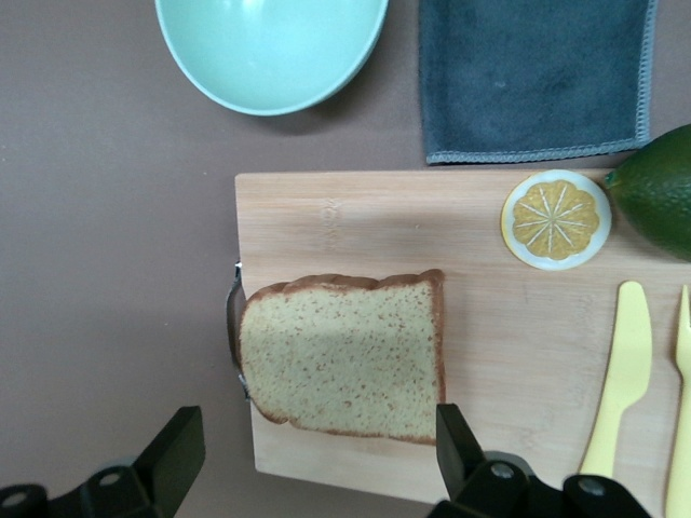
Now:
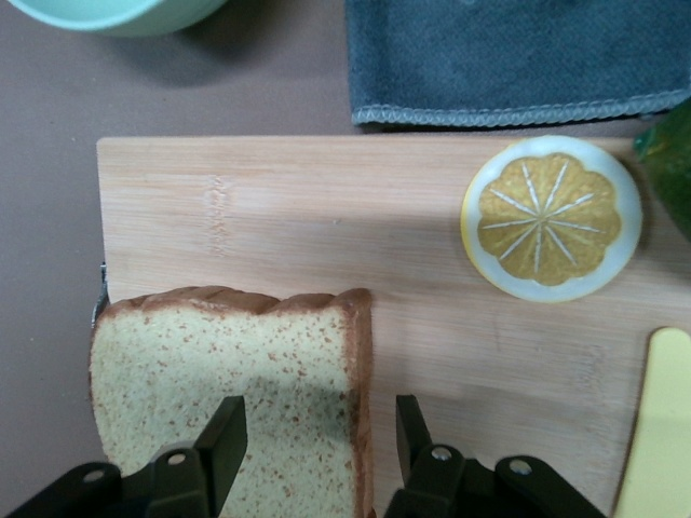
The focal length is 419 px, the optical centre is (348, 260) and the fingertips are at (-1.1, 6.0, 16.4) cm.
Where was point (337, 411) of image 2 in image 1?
[426, 348]
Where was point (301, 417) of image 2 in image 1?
[401, 355]
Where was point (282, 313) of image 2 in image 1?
[388, 288]
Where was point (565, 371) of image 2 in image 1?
[568, 313]
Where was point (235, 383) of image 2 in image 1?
[354, 337]
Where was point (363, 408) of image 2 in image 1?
[442, 345]
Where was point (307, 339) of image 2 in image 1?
[405, 303]
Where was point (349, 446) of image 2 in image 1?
[434, 370]
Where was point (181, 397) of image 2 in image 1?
[313, 351]
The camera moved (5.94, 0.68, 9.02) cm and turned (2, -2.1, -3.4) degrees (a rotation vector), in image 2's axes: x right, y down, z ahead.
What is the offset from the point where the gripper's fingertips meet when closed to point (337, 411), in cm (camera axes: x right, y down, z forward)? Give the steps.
In image 1: (426, 348)
Lens distortion: small
With the camera's turn undone = (426, 348) rotated by (-2, 2.1, 3.4) degrees = (437, 369)
Disparity in x = 437 - 337 = 100 px
Pixels from centre = 437 - 348 = 89 px
Depth = (focal length × move right - pixels from centre × move ahead) / disparity = (419 × 5.94 - 89 × 9.02) / 100 = (2488.86 - 802.78) / 100 = 1686.08 / 100 = 16.9 cm
Right of the camera = (x - centre x) × depth / focal length = (337 - 348) × 16.9 / 419 = -0.4 cm
Down from the camera = (y - centre y) × depth / focal length = (411 - 260) × 16.9 / 419 = 6.1 cm
From the fingertips = (right, down, depth) - fingertips = (-0.4, 6.1, 16.9) - (-1.1, 6.0, 16.4) = (0.7, 0.1, 0.5) cm
Would closing now pinch that exact spot? yes
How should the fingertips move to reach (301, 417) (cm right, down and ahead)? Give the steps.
In image 1: (401, 355)
Lens distortion: small
With the camera's turn undone = (401, 355) rotated by (-2, 2.1, 3.4) degrees = (411, 375)
Disparity in x = 411 - 301 = 110 px
Pixels from centre = 411 - 348 = 63 px
Depth = (focal length × move right - pixels from centre × move ahead) / disparity = (419 × 5.94 - 63 × 9.02) / 110 = (2488.86 - 568.26) / 110 = 1920.6 / 110 = 17.5 cm
Right of the camera = (x - centre x) × depth / focal length = (301 - 348) × 17.5 / 419 = -2.0 cm
Down from the camera = (y - centre y) × depth / focal length = (417 - 260) × 17.5 / 419 = 6.6 cm
From the fingertips = (right, down, depth) - fingertips = (-2.0, 6.6, 17.5) - (-1.1, 6.0, 16.4) = (-0.9, 0.6, 1.1) cm
Would closing now pinch that exact spot? maybe
